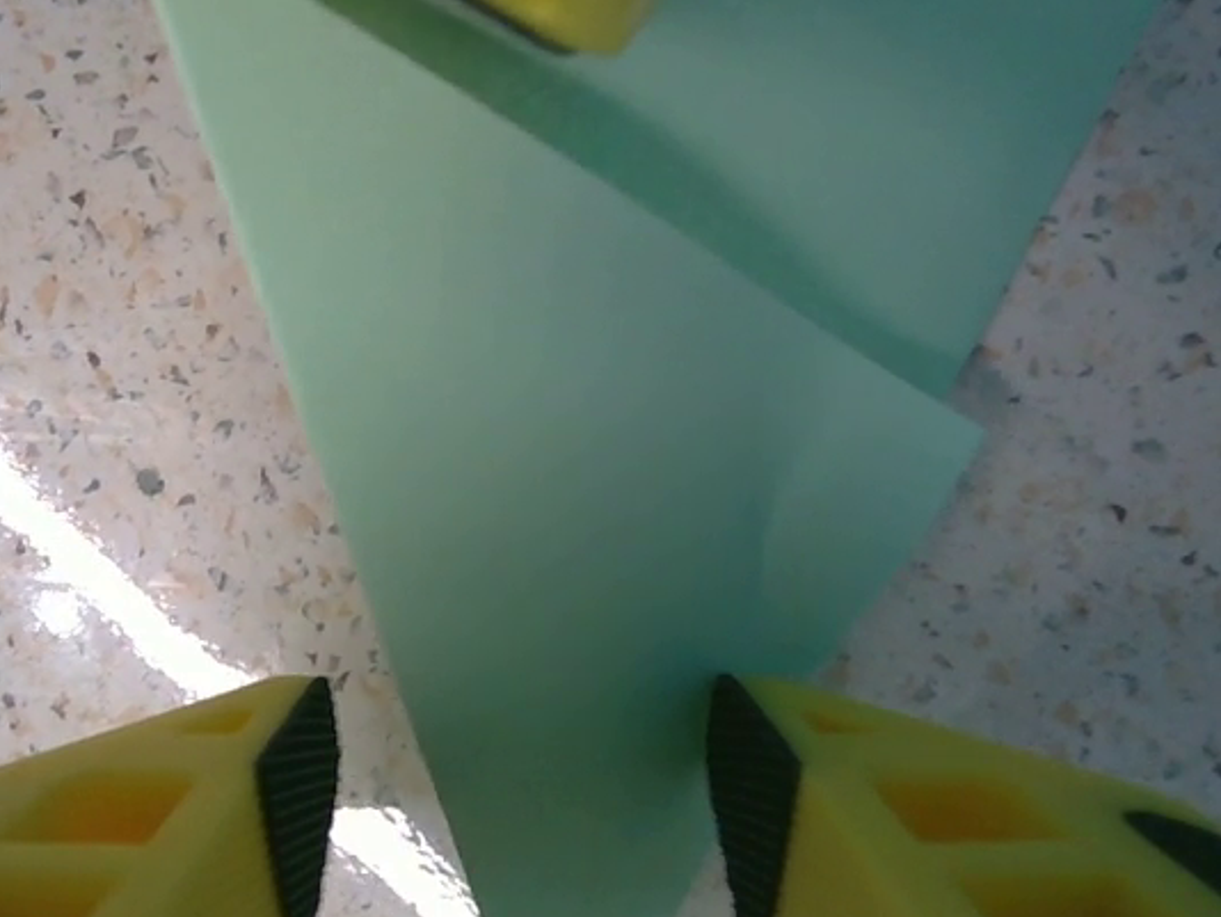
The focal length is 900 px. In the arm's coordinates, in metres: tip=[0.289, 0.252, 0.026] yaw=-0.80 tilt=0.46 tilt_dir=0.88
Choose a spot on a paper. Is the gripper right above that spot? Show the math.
Paper: at (623, 483)
Where the gripper would land: (529, 680)
Offset right in the picture ≈ 0.012 m
Offset up in the picture ≈ 0.024 m
Picture right, in the arm's axes = (cos(yaw), sin(yaw)) = (cos(-0.80), sin(-0.80)) = (0.697, -0.717)
Picture up, in the arm's axes = (-sin(yaw), cos(yaw)) = (0.717, 0.697)
Move = offset right · picture right + offset up · picture up = 0.012 · (0.697, -0.717) + 0.024 · (0.717, 0.697) = (0.026, 0.008) m
Target = tip + move = (0.289, 0.252) + (0.026, 0.008) = (0.315, 0.260) m
Length of the move = √(0.026² + 0.008²) = 0.027 m
Lined up (within 0.02 m)? 0.027 ≥ 0.02, so no
